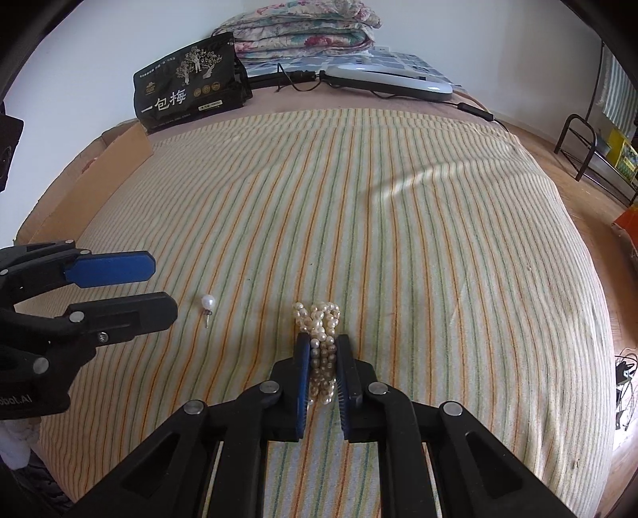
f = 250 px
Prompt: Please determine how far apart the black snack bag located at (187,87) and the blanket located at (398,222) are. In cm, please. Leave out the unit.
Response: 44.3

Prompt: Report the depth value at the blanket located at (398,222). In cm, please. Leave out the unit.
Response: 15.9

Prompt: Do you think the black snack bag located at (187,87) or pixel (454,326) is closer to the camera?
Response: pixel (454,326)

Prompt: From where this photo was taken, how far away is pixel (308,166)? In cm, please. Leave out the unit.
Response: 19.9

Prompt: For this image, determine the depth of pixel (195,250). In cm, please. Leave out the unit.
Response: 16.0

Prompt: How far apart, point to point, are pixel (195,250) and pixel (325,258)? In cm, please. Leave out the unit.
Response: 9.4

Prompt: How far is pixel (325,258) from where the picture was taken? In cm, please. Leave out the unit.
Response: 14.8

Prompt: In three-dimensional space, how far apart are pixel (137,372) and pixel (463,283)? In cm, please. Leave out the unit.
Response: 21.1

